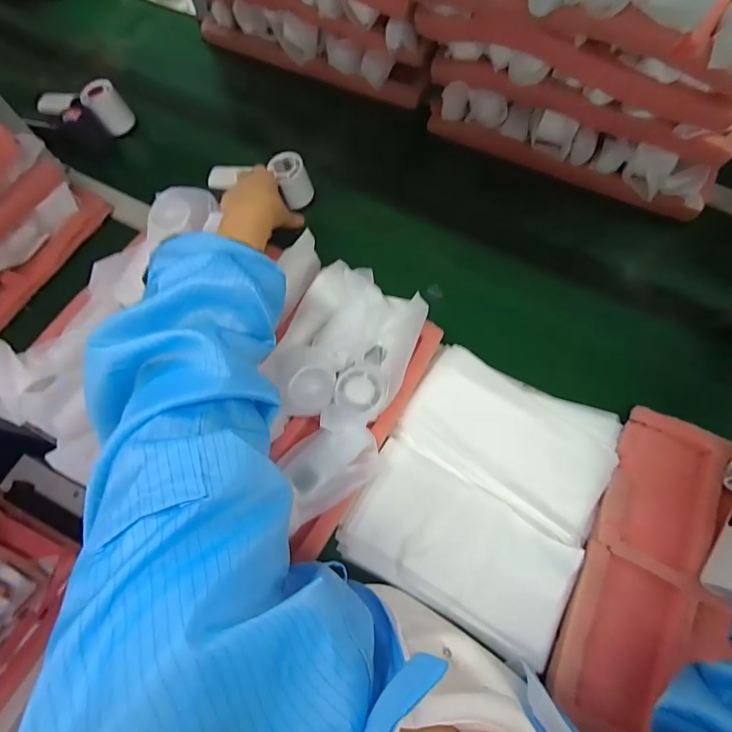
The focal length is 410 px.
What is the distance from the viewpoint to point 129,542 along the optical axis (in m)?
0.190

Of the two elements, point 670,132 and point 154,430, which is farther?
point 670,132

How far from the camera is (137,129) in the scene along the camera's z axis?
752 mm

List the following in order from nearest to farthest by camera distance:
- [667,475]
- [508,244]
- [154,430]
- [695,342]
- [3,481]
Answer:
1. [154,430]
2. [667,475]
3. [695,342]
4. [3,481]
5. [508,244]

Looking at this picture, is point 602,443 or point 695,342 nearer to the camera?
point 602,443

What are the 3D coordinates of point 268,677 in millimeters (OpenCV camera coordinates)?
(-39, 125, 164)

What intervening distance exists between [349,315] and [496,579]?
1.056 ft

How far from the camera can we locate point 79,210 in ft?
2.000

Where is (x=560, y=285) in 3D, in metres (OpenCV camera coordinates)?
(0.450, -0.185, 0.936)

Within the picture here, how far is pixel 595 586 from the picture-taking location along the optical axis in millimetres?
406

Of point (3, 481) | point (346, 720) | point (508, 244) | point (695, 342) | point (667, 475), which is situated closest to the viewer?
point (346, 720)

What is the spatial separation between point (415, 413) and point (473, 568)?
0.580ft

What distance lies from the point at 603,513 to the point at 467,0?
2.058 feet

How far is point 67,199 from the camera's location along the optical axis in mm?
595

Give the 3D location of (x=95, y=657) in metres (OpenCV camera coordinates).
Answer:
(-0.101, 0.109, 0.156)

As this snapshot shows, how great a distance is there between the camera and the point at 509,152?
2.096 feet

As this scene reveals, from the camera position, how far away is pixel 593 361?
92.1cm

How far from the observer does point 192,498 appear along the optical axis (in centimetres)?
20.4

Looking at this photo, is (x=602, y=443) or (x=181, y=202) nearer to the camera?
(x=602, y=443)

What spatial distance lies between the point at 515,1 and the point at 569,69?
11.4 centimetres

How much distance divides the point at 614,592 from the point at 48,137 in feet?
3.135

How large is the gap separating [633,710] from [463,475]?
0.850 feet

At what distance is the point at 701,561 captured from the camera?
1.326ft
